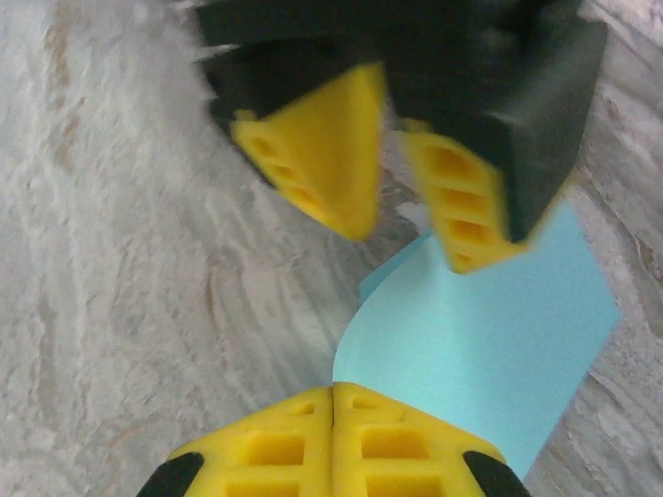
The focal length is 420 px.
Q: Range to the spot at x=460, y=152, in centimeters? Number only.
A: 7.8
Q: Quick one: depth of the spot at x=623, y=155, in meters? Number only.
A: 0.309
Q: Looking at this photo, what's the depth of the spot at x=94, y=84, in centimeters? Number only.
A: 20.8
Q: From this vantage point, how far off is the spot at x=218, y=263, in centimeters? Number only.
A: 17.6
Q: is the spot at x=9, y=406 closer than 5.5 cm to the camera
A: No
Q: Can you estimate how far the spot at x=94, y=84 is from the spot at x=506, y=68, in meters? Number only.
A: 0.206
